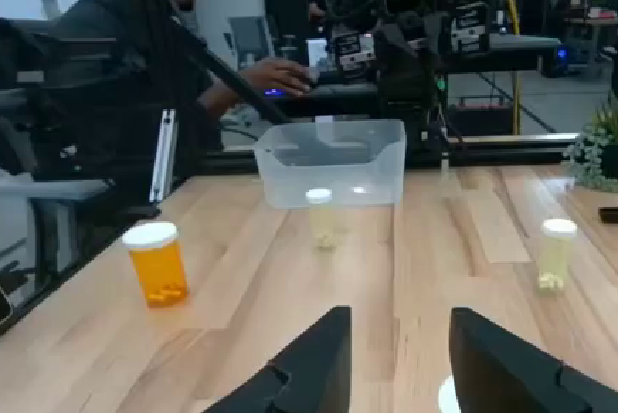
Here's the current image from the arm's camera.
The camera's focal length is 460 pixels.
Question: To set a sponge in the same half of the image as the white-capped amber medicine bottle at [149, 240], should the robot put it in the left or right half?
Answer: left

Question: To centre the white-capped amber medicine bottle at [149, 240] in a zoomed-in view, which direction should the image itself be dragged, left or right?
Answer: right

